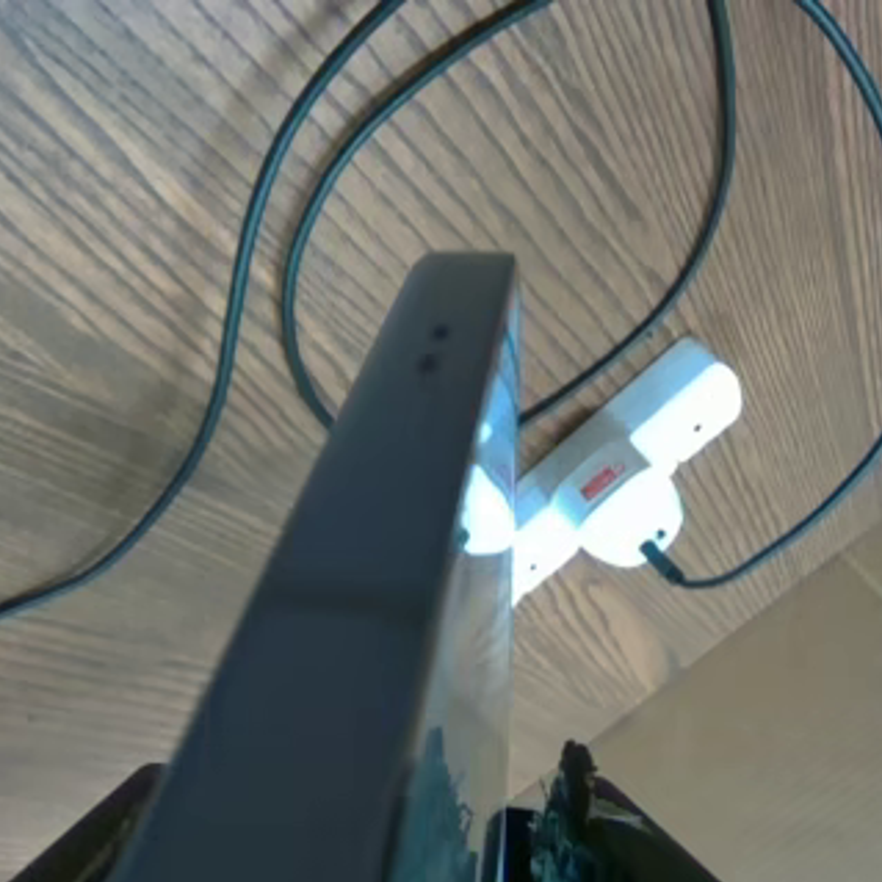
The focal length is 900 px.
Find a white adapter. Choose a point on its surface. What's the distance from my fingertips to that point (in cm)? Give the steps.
Where the fingertips would meet: at (375, 816), depth: about 9.5 cm
White adapter: at (598, 507), depth: about 40.7 cm
Ahead = object depth - fingertip depth = 40.7 - 9.5 = 31.2 cm
Right of the fingertips: about 9.8 cm
Down from the fingertips: about -3.0 cm
Total distance = sqrt(ahead^2 + right^2 + down^2) = sqrt(31.2^2 + 9.8^2 + (-3.0)^2) = 32.8 cm
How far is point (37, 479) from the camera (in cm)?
31.6
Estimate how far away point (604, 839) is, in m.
0.08
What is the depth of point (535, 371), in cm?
39.9
